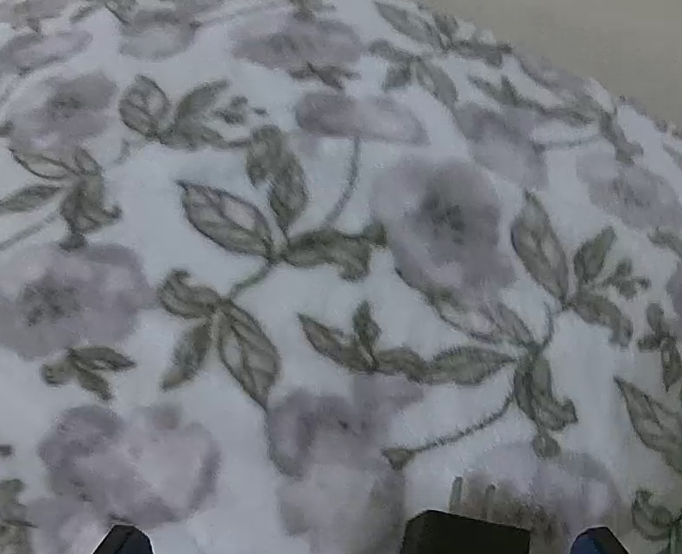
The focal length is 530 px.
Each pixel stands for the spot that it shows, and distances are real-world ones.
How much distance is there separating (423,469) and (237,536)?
69mm

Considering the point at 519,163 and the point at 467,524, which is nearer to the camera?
the point at 467,524

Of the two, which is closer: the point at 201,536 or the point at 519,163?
the point at 201,536

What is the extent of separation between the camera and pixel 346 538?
0.161m

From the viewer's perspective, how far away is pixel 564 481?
0.591ft

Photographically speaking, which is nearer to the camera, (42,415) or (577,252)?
(42,415)

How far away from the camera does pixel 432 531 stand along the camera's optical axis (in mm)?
143

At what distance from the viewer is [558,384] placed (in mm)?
202

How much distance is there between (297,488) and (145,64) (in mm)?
241

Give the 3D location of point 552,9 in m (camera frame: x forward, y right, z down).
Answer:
(0.312, 0.140, -0.192)

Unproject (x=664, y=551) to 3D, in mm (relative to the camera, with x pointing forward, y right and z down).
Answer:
(169, 137, 108)

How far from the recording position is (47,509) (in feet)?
0.494

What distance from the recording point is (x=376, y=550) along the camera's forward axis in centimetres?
16.0

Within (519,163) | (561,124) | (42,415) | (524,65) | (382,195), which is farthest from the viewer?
(524,65)

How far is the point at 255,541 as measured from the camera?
157 mm

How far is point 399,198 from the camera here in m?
0.236

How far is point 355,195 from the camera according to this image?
0.235m

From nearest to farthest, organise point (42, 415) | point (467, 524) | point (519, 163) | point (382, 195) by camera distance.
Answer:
1. point (467, 524)
2. point (42, 415)
3. point (382, 195)
4. point (519, 163)

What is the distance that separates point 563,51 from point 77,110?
31.1cm

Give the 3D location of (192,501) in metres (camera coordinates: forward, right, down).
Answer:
(0.161, -0.050, 0.073)

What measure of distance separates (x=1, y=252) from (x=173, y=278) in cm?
8.5

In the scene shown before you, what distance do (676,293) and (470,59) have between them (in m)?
0.185

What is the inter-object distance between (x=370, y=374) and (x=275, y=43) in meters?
0.207
